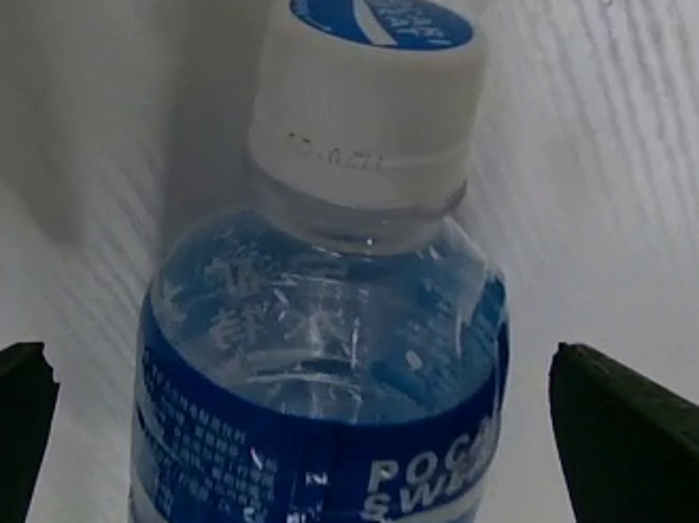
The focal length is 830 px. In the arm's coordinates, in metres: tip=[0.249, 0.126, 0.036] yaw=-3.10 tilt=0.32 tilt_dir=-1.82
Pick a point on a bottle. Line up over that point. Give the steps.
Bottle: at (324, 449)
Spot straight below the gripper: (296, 359)
Offset right in the picture ≈ 0.002 m
Offset up in the picture ≈ 0.013 m (as if seen from straight overhead; perspective puts the point's pixel below the landing spot)
Picture right, in the arm's axes = (cos(yaw), sin(yaw)) = (cos(-3.10), sin(-3.10)) = (-0.999, -0.042)
Picture up, in the arm's axes = (-sin(yaw), cos(yaw)) = (0.042, -0.999)
Move = offset right × picture right + offset up × picture up = 0.002 × (-0.999, -0.042) + 0.013 × (0.042, -0.999) = (-0.001, -0.013) m
New position = tip + move = (0.249, 0.126) + (-0.001, -0.013) = (0.248, 0.113) m
Length of the move = √((-0.001)² + (-0.013)²) = 0.013 m
Lined up before moving (within 0.02 m)? 0.013 < 0.02, so yes
